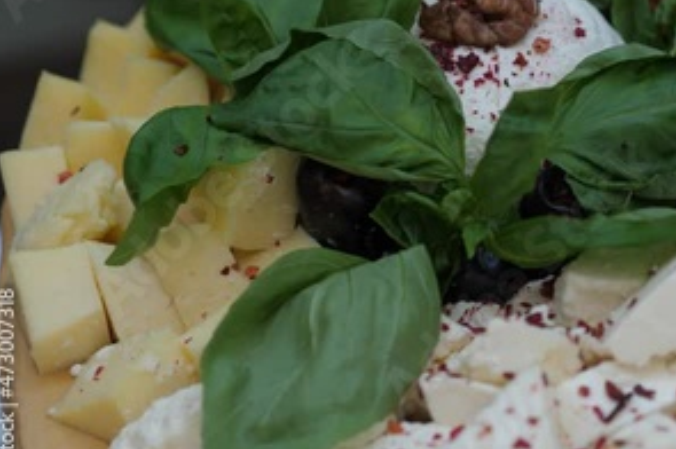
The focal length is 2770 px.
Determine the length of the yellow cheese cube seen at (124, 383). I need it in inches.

1.3 in.

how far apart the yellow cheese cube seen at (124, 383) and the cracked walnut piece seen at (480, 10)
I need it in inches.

5.2 in.

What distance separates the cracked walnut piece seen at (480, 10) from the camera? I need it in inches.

27.5 in.

